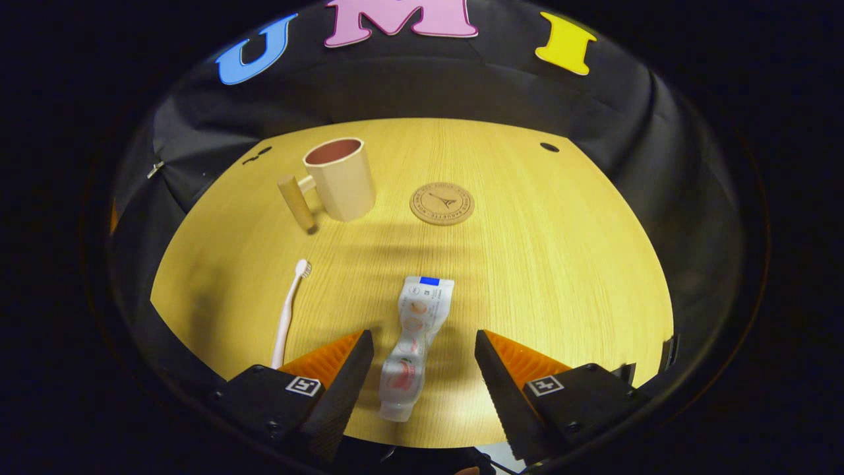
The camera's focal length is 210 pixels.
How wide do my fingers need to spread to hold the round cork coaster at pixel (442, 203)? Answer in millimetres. 88 mm, roughly.
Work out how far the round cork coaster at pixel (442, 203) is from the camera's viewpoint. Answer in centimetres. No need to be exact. Its depth is about 29 cm.
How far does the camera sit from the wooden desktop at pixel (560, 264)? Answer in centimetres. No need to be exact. About 22 cm from the camera.
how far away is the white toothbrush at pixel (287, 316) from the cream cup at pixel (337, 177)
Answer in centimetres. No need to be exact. Somewhere around 18 cm.
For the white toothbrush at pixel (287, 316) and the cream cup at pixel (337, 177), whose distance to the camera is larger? The cream cup is more distant.
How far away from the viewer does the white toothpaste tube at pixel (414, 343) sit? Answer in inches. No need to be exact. 6 in from the camera.
